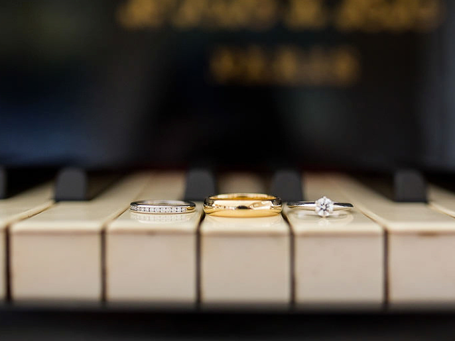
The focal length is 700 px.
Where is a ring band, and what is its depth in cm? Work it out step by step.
Position in the image: (243, 205)
Edge pixels: (203, 205), (281, 205)
Span in the image = 281 - 203 = 78 px
Actual span ~ 2.0 cm
Distance = focal length * actual span / span in the image = 700 * 2.0 / 78 = 17.9 cm
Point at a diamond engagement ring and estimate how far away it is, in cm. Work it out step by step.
Position in the image: (321, 206)
Edge pixels: (287, 205), (353, 206)
Span in the image = sqrt((353 - 287)**2 + (206 - 205)**2) = 66 px
Actual span ~ 1.8 cm
Distance = focal length * actual span / span in the image = 700 * 1.8 / 66 = 19.1 cm
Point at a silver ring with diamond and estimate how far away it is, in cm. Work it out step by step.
Position in the image: (162, 206)
Edge pixels: (130, 206), (194, 206)
Span in the image = 194 - 130 = 64 px
Actual span ~ 1.7 cm
Distance = focal length * actual span / span in the image = 700 * 1.7 / 64 = 18.6 cm
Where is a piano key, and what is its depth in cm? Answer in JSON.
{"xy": [420, 249], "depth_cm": 17.3}
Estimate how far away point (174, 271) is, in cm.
17.4
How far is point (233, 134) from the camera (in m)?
0.249
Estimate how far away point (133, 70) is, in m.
0.248
